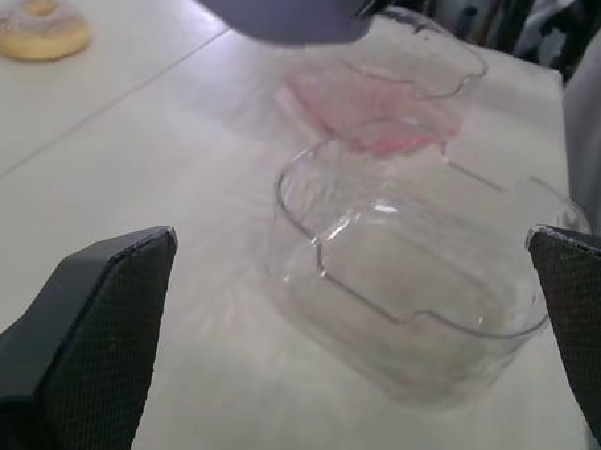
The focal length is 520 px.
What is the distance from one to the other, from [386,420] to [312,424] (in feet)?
0.12

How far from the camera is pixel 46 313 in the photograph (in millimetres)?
66

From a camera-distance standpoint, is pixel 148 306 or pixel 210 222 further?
pixel 210 222

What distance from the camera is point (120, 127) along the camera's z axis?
1.342 ft

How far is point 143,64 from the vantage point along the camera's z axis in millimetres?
493

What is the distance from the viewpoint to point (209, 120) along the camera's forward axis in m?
0.44

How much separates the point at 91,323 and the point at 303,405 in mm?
210

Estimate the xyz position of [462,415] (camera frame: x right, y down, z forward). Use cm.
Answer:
(8.4, 9.9, 27.1)

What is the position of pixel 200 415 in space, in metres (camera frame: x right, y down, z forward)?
(-0.047, 0.089, 0.247)

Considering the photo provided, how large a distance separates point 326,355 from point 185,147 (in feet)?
0.67

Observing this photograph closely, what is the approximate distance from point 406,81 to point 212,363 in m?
0.38

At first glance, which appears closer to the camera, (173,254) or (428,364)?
(173,254)

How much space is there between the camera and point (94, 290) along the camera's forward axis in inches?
2.73

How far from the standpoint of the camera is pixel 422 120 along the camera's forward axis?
48.4cm

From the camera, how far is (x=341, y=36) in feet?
1.13

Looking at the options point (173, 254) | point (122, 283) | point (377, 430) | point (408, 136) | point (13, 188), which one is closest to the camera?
point (122, 283)

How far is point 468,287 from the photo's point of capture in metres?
0.34

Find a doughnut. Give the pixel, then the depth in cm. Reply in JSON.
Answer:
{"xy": [38, 28], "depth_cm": 45.0}
